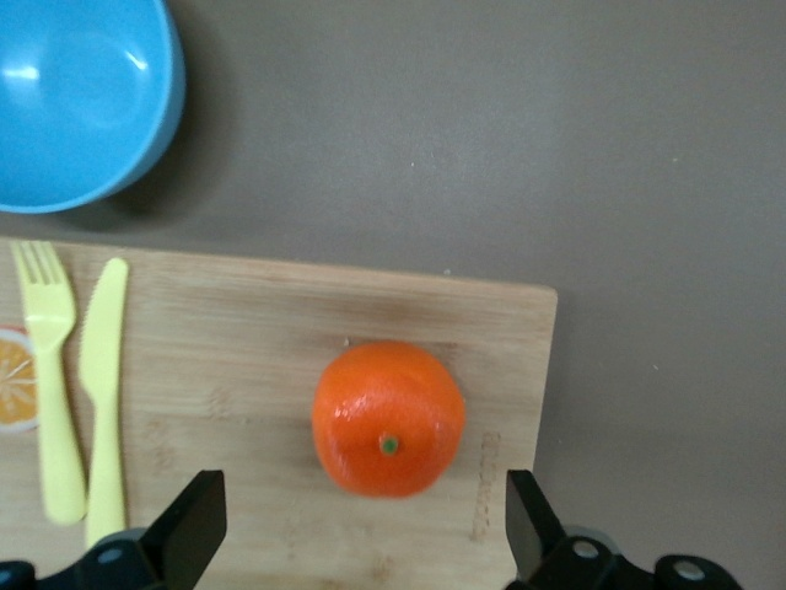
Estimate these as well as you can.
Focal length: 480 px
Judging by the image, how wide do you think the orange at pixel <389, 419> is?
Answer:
Approx. 72 millimeters
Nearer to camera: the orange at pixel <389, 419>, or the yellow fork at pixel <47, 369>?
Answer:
The orange
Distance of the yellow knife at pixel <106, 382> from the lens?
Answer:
Approx. 258 millimeters
